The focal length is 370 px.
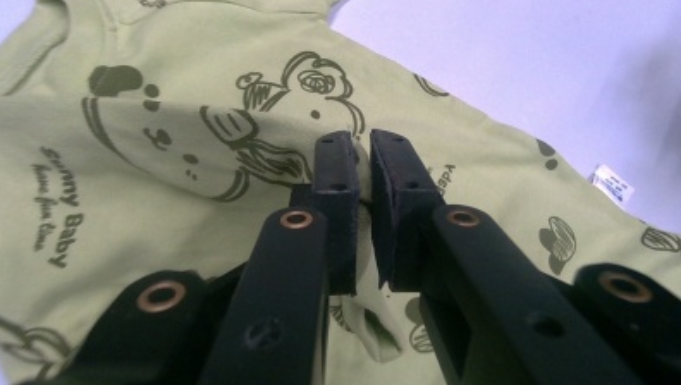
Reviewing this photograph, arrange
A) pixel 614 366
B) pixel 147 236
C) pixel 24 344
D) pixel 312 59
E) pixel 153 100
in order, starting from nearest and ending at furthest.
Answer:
1. pixel 614 366
2. pixel 24 344
3. pixel 147 236
4. pixel 153 100
5. pixel 312 59

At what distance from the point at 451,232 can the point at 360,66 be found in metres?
0.162

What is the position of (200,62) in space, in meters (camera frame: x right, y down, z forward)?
(-0.075, -0.069, 0.198)

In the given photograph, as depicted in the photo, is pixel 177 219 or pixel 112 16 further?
pixel 112 16

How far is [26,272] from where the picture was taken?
5.47 inches

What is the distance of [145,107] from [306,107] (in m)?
0.079

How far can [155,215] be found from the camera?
0.166 metres

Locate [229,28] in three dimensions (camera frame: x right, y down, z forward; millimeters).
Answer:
(-61, -91, 204)

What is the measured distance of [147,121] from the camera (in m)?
0.170

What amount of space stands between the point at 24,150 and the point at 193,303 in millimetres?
156

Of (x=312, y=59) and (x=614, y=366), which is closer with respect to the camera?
(x=614, y=366)

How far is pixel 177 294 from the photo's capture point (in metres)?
0.063

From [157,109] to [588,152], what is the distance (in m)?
0.247

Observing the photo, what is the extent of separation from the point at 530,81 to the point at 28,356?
287 millimetres

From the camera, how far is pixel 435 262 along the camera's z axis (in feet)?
0.257

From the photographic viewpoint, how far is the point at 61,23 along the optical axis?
18.4 centimetres

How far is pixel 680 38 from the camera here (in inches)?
11.11

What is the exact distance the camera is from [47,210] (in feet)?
0.504

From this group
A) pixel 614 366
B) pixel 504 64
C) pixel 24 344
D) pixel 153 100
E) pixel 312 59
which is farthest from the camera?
pixel 504 64

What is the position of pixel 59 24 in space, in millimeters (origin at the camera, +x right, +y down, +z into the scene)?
(-141, -84, 184)

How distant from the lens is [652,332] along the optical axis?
0.180ft

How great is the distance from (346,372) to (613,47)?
0.937 feet

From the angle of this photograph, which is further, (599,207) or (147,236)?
(599,207)
